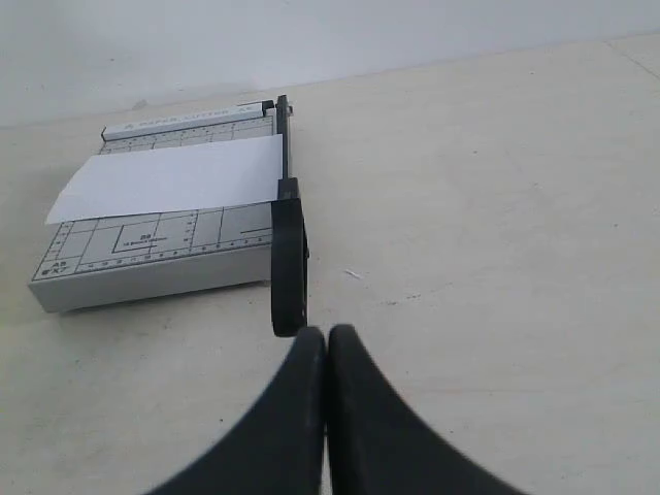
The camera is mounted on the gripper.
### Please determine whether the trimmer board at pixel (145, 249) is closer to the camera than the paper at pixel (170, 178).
yes

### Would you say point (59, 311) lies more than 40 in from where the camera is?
no

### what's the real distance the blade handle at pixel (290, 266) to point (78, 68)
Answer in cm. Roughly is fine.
about 51 cm

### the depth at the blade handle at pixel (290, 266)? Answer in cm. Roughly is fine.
about 29 cm

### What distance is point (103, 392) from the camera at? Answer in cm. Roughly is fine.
about 32 cm

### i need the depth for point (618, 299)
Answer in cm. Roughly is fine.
about 33 cm

